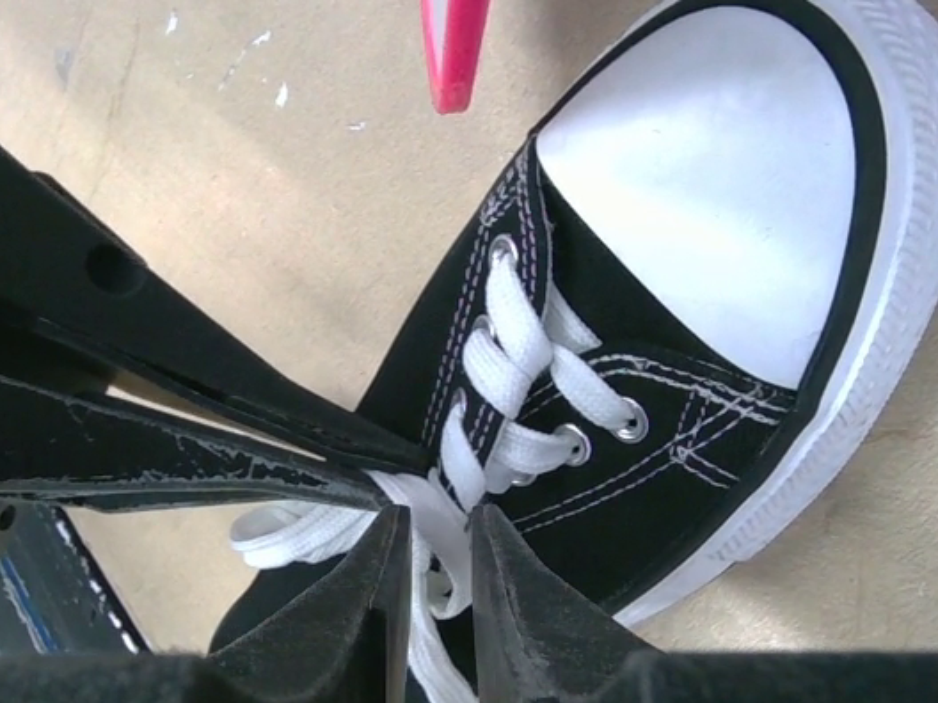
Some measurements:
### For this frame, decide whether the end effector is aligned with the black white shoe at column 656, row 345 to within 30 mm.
no

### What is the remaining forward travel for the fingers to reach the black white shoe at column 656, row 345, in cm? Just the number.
1.8

